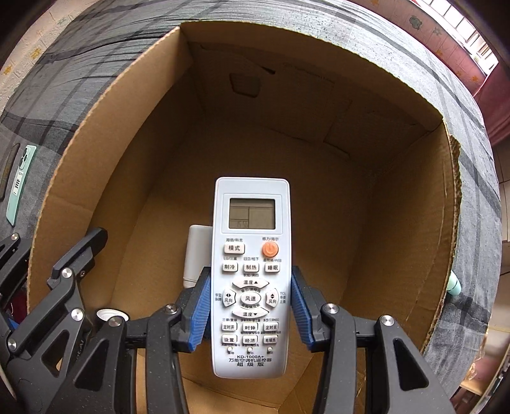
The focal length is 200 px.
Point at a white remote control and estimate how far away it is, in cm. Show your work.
Location: (250, 265)
Opposite edges: (211, 277), (290, 278)
Size in pixels = √((290 − 211)² + (278 − 277)²) = 79 px
Actual size ≈ 4.5 cm
Depth = focal length × actual size ÷ size in pixels = 200 × 4.5 ÷ 79 = 11.4 cm
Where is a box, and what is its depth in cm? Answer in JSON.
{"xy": [218, 98], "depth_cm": 16.8}
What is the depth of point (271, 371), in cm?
9.4
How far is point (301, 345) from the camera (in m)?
0.154
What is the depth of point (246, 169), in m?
0.179
